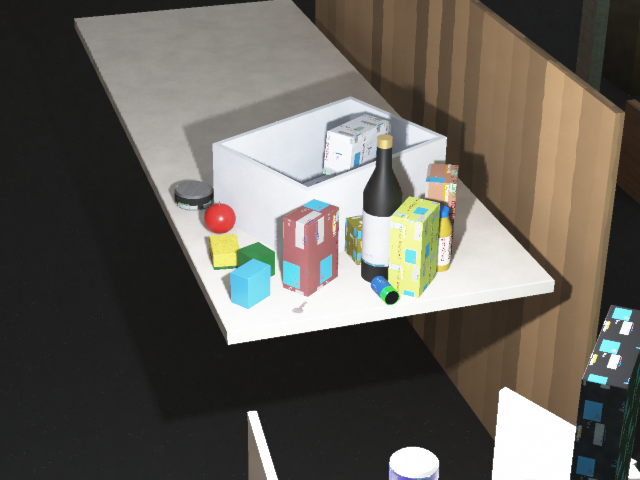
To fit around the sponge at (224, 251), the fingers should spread 0.05 m.
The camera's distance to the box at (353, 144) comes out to 2.87 m.
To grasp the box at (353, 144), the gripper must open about 0.10 m.
